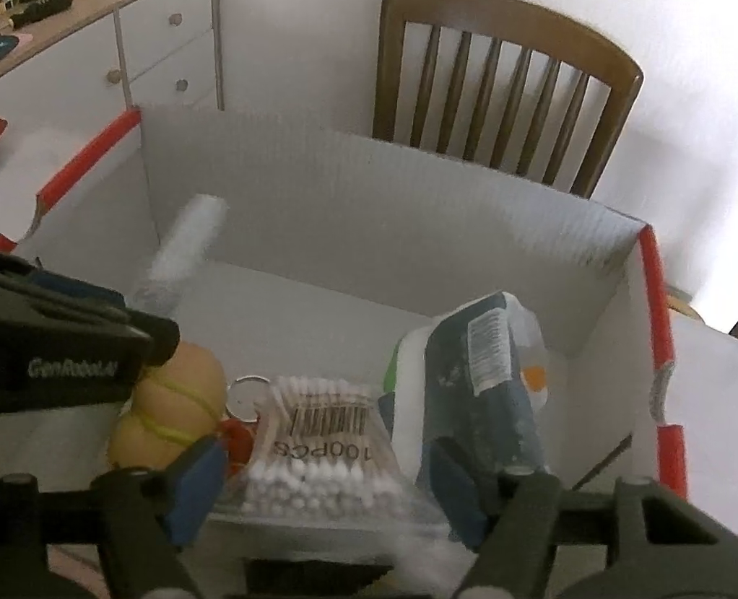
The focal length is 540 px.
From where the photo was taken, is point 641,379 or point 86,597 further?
point 641,379

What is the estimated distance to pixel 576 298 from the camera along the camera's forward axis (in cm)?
27.4

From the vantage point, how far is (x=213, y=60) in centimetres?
97.6

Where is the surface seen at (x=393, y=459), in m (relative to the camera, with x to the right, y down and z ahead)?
(0.009, 0.055, 0.179)

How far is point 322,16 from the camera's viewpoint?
2.968 ft

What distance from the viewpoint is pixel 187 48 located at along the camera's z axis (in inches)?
34.31

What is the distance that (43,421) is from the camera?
0.781 feet

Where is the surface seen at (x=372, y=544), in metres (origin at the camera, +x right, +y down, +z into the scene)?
(0.002, 0.077, 0.157)

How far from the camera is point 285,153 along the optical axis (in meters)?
0.262

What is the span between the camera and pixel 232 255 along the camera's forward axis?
323 mm

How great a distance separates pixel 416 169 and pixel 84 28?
24.48 inches

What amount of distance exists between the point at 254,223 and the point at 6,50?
20.38 inches

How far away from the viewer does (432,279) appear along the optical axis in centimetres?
29.6

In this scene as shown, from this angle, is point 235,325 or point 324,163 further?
point 235,325

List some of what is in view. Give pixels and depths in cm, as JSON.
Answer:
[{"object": "cotton-swab pack", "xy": [323, 443], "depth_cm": 18.3}, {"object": "dark pouch", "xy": [485, 385], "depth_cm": 18.5}, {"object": "tan toy", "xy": [175, 407], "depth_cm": 21.1}]

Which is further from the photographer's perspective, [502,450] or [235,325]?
[235,325]

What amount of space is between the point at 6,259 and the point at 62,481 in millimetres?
126

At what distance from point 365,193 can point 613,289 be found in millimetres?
137
